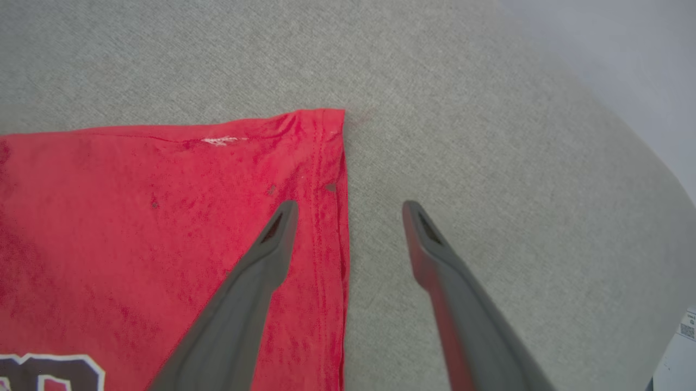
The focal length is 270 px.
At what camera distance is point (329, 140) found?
176mm

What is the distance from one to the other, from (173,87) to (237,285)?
0.16m

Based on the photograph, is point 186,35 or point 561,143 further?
point 561,143

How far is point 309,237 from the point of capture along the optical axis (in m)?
0.17

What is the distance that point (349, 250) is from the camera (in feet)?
0.59

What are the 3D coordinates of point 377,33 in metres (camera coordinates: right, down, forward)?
(0.023, -0.114, 0.191)

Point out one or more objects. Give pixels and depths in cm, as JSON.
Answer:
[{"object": "garment", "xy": [136, 218], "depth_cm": 16.3}]

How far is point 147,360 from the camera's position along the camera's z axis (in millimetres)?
162

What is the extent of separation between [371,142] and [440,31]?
105 mm

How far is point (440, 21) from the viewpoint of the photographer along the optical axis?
7.97 inches

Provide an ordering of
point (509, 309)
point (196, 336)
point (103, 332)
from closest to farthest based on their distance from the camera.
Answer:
point (196, 336)
point (103, 332)
point (509, 309)

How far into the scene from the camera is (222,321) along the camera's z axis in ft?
0.20

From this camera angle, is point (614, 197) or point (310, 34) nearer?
point (310, 34)

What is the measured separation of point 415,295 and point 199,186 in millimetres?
163

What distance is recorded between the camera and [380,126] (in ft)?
0.61

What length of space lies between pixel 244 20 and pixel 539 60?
9.23 inches

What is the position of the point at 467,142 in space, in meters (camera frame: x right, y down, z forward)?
(0.090, -0.037, 0.197)

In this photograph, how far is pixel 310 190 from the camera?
17.5 cm
